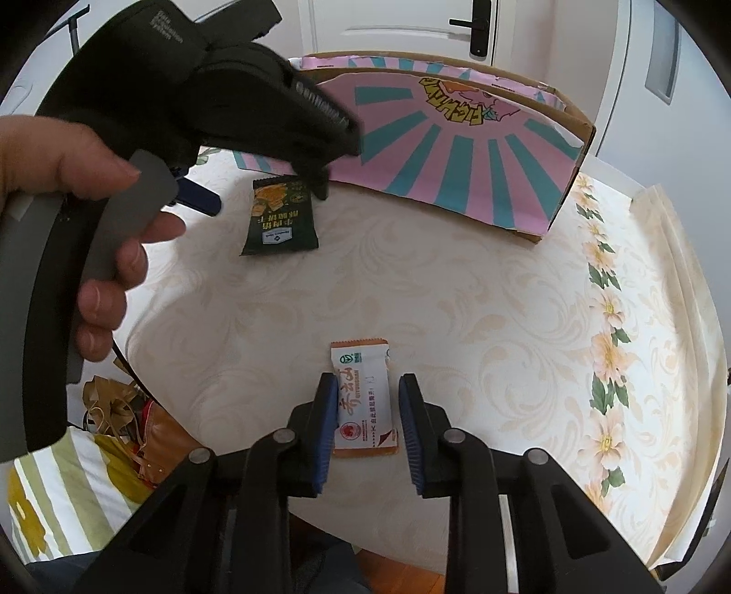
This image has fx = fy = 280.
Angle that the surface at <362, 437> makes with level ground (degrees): 17°
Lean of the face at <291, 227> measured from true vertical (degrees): 83°
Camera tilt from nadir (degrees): 36°
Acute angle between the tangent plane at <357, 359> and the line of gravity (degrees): 76°
